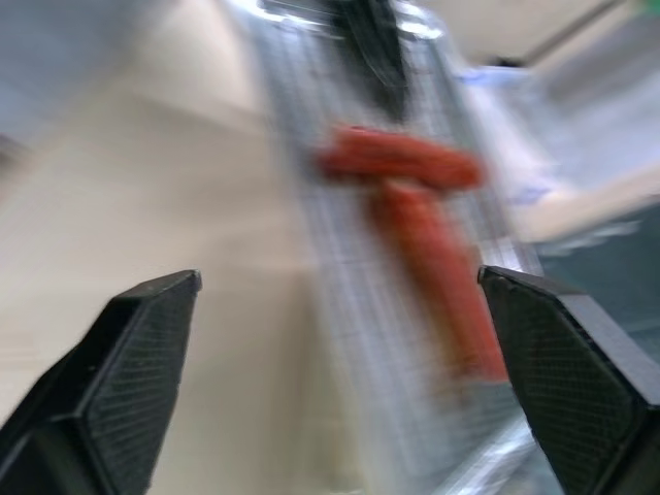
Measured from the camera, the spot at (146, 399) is 3 in away.
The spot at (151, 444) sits 3 in from the camera.
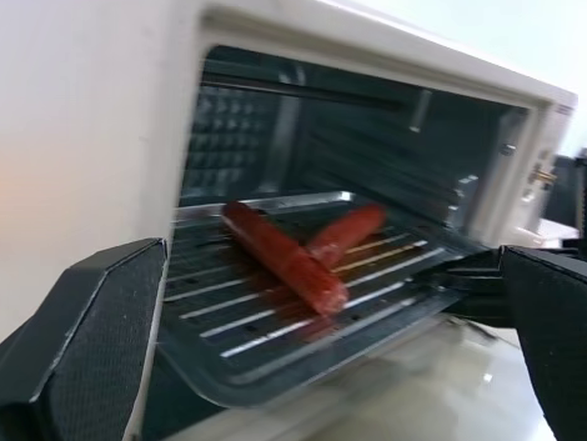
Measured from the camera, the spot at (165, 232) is 5 in away.
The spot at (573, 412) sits 3 in from the camera.
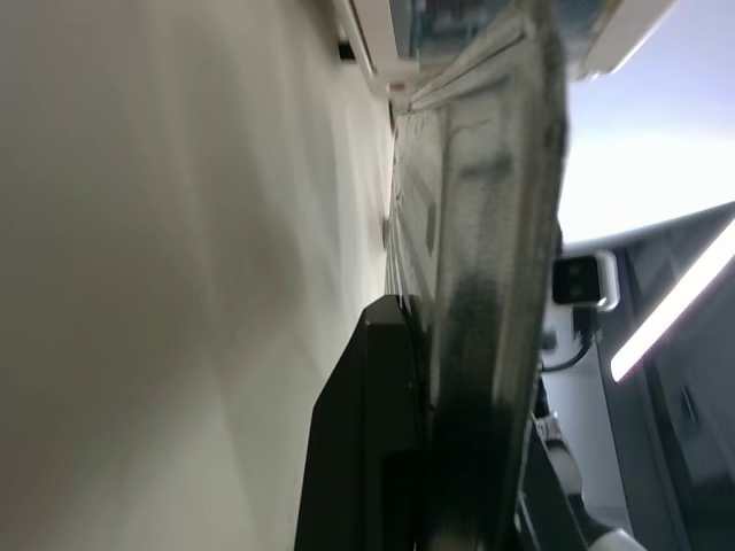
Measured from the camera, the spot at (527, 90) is 2 in away.
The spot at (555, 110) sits 2 in from the camera.
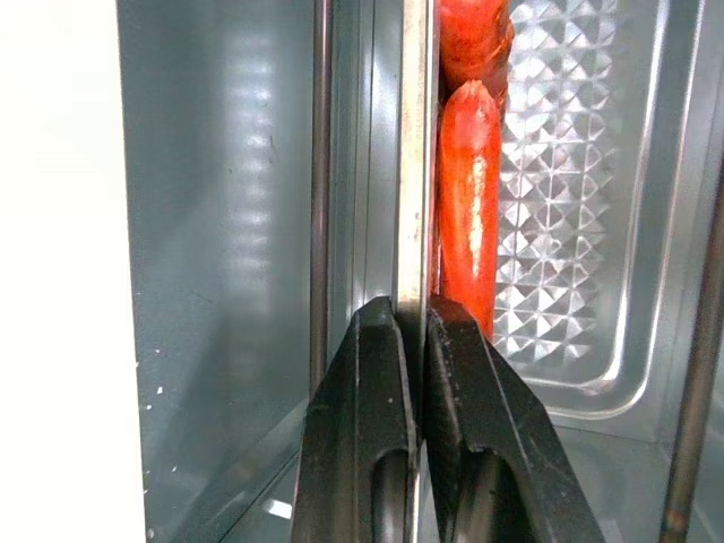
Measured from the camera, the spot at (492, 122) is 4 in away.
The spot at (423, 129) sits 3 in from the camera.
